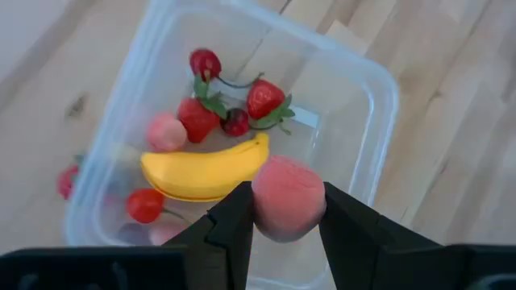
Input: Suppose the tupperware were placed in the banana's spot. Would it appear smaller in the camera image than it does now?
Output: no
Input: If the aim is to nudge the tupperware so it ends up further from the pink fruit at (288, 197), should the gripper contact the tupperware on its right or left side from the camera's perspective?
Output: left
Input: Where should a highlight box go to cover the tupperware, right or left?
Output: right
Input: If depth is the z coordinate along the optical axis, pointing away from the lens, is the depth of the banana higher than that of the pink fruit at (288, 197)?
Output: yes
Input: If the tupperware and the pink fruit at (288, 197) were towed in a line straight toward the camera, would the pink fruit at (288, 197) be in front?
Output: yes
